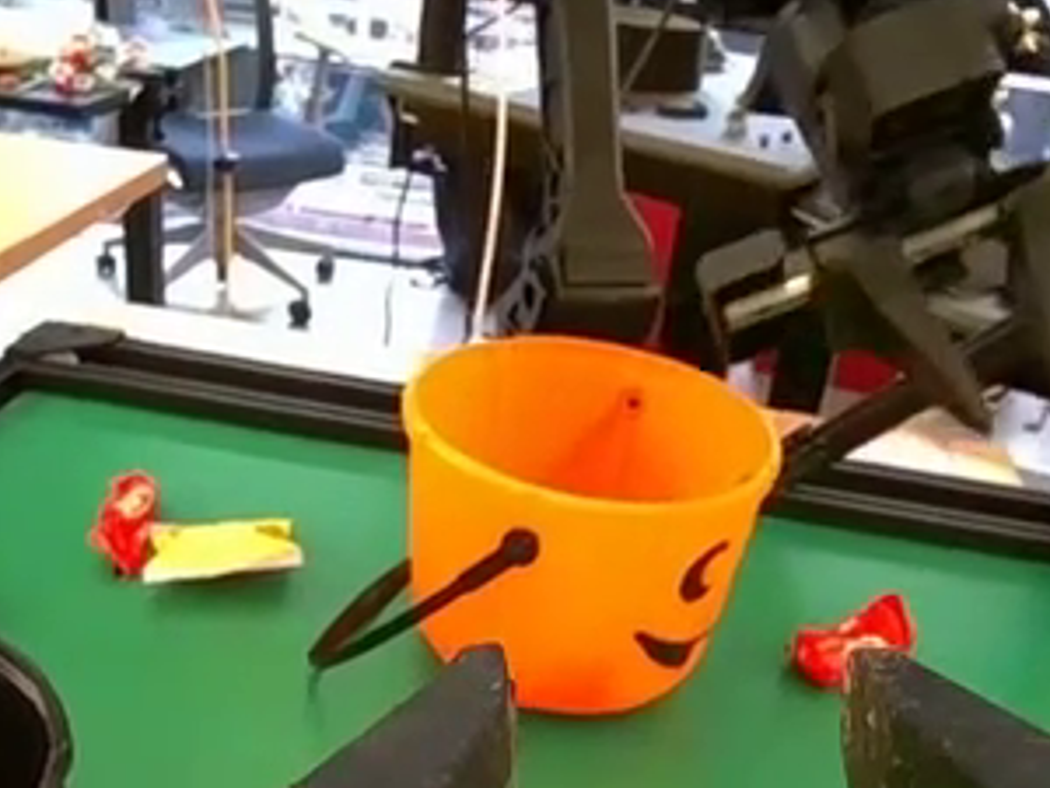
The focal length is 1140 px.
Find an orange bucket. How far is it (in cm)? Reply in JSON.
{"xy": [589, 457], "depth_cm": 62.1}
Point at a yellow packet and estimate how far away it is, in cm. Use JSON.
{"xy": [201, 551], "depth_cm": 59.4}
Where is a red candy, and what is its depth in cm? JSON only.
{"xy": [131, 499], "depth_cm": 62.4}
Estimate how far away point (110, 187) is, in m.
1.107
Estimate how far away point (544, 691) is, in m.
0.522
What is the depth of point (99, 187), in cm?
110.1
